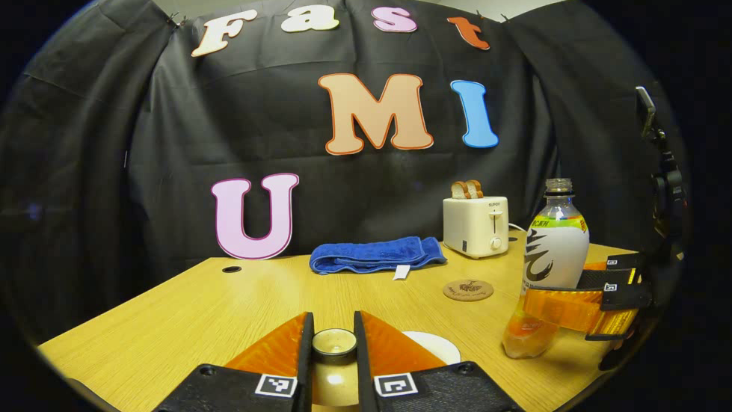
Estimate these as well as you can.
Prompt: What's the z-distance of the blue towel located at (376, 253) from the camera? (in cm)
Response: The camera is 60.6cm from the blue towel located at (376, 253).

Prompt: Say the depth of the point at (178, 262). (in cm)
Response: About 64.8cm.

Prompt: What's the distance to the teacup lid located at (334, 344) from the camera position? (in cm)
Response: Maybe 8.8cm.

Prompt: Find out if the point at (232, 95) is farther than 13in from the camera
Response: yep

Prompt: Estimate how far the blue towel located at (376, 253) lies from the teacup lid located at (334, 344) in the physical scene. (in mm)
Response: Roughly 524mm.

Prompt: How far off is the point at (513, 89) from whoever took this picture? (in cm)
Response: About 88.4cm.

